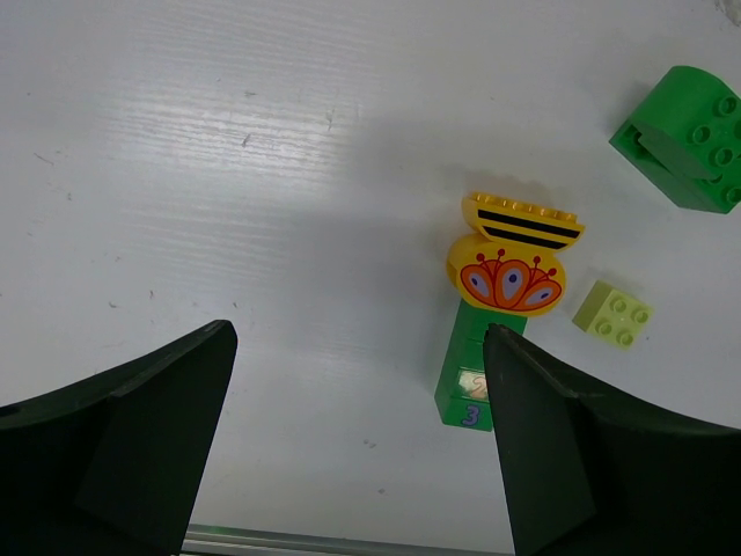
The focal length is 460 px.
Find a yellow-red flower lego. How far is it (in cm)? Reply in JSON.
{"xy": [511, 272], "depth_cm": 25.2}
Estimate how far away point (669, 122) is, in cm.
21.2
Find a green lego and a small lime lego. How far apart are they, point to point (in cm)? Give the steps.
Green lego: at (690, 139), depth ~ 20.9 cm
Small lime lego: at (614, 313), depth ~ 27.5 cm
Gap across the image ~ 8.5 cm
Depth gap = 27.5 - 20.9 = 6.6 cm
Straight-line distance = sqrt(gap across the image**2 + depth gap**2) = sqrt(8.5**2 + 6.6**2) = 10.8 cm
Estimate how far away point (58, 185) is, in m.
0.262
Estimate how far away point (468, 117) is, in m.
0.260
